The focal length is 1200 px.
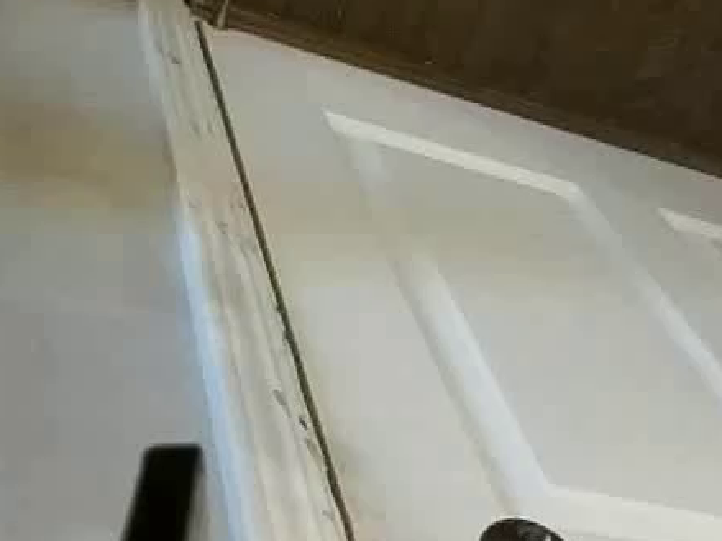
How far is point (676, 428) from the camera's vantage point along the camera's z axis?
885 mm

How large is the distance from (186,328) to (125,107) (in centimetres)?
30.8

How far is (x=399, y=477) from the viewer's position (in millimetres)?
688

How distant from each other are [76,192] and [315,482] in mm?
292

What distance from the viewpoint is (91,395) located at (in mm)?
622

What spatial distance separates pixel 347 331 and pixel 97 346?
0.20m

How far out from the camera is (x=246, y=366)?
699 mm

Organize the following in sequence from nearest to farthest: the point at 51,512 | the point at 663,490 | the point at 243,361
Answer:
1. the point at 51,512
2. the point at 243,361
3. the point at 663,490

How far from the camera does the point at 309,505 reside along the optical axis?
2.016 feet

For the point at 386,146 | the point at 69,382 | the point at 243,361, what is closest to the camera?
the point at 69,382

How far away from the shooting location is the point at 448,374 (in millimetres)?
820

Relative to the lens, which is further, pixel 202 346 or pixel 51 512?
pixel 202 346

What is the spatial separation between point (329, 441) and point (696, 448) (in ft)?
1.04

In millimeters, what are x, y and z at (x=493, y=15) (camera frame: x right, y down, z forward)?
(144, -278, 1366)

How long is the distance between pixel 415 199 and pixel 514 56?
39.4 centimetres

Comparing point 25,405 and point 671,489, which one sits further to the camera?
point 671,489

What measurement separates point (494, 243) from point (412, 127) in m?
0.23

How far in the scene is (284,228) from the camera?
916 millimetres

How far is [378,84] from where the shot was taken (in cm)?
131.6

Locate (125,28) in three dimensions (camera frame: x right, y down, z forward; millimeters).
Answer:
(-216, -219, 1117)

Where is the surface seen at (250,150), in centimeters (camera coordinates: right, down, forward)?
(-9.4, -10.0, 102.2)

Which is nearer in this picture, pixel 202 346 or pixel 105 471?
pixel 105 471

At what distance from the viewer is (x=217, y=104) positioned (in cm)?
105.2
